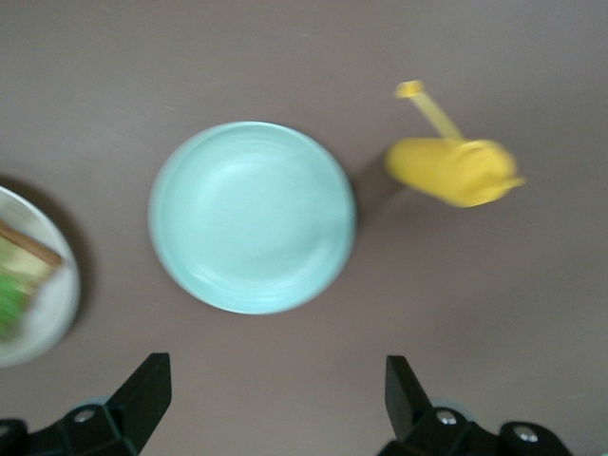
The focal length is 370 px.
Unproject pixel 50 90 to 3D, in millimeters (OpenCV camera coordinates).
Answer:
(-242, -131, 344)

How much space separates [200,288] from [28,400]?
0.831ft

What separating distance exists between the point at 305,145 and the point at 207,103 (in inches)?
4.15

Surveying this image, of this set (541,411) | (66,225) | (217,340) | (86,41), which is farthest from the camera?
(541,411)

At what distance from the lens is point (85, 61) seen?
0.341 metres

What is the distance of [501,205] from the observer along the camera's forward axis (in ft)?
1.364

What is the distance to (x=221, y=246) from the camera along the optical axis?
1.281 feet

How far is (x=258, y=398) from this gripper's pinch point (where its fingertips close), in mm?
325

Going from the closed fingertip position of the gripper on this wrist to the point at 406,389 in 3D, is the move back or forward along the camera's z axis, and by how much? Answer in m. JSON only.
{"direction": "back", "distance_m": 0.043}

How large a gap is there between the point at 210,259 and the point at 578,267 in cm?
43.9

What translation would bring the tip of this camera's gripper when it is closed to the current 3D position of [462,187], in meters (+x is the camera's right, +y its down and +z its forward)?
(0.118, -0.089, 0.088)

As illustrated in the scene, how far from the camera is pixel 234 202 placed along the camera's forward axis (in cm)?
38.1

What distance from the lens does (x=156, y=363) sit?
137 millimetres

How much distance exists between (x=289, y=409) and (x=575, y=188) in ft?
1.412

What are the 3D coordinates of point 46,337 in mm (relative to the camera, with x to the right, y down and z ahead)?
(-271, 113, 380)

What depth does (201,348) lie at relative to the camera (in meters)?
0.425

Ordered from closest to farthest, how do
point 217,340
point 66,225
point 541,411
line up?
point 66,225
point 217,340
point 541,411

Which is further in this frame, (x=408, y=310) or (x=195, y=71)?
(x=408, y=310)

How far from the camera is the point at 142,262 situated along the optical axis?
1.290 ft

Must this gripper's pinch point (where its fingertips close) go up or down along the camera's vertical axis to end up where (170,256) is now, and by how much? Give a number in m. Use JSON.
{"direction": "up", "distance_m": 0.032}

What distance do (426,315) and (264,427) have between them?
0.245 meters

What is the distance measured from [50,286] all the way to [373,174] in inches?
14.12

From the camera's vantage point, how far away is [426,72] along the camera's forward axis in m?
0.371

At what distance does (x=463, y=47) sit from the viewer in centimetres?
36.8

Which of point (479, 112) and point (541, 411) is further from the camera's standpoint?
point (541, 411)

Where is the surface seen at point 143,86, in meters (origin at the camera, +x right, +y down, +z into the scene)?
(-0.156, -0.137, 0.351)
